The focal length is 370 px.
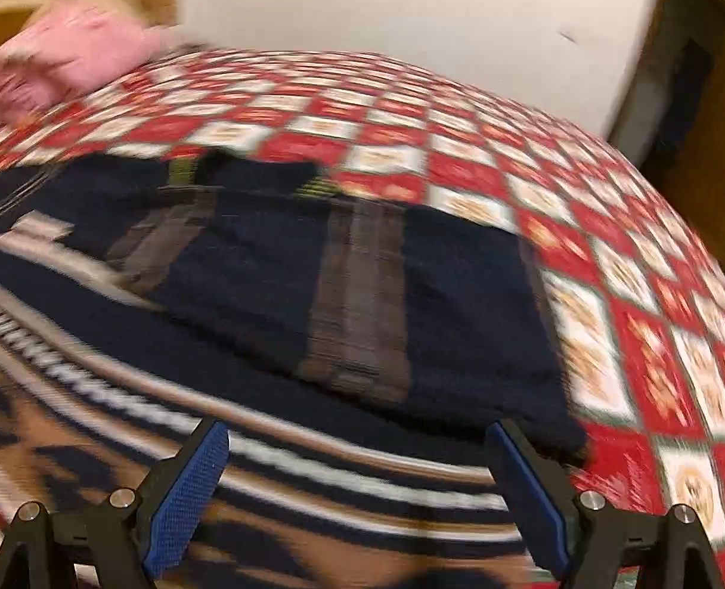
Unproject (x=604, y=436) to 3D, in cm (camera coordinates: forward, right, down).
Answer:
(18.1, 15.4, 8.6)

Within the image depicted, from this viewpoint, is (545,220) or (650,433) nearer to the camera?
(650,433)

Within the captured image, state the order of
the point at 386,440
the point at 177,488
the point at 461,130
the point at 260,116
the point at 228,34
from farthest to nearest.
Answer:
the point at 228,34
the point at 461,130
the point at 260,116
the point at 386,440
the point at 177,488

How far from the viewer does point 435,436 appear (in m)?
0.162

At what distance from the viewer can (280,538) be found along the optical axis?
0.391ft

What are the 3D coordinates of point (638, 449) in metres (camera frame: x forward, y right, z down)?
(0.175, 0.185, 0.098)

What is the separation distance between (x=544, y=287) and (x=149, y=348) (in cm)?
25.4

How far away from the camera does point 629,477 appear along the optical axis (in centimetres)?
15.9

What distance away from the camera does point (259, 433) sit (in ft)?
0.500

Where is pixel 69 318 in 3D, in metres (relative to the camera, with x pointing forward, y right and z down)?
(0.174, -0.182, 0.011)

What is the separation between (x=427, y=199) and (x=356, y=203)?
9.3 cm

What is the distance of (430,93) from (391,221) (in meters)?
0.681

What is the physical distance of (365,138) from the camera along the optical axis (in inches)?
17.87

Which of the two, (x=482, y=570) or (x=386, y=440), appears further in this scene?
(x=386, y=440)

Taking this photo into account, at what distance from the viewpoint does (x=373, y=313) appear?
0.208 meters

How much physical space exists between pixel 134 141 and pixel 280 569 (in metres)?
0.465

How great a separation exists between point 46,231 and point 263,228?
201 millimetres

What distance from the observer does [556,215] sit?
0.372 metres

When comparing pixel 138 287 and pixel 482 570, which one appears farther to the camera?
pixel 138 287

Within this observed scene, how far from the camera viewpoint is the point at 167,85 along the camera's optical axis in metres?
0.596

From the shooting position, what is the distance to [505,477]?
0.088 m

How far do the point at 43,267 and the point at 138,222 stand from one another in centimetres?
8.5

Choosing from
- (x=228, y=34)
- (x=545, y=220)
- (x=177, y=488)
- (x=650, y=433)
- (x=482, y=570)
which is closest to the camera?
(x=177, y=488)
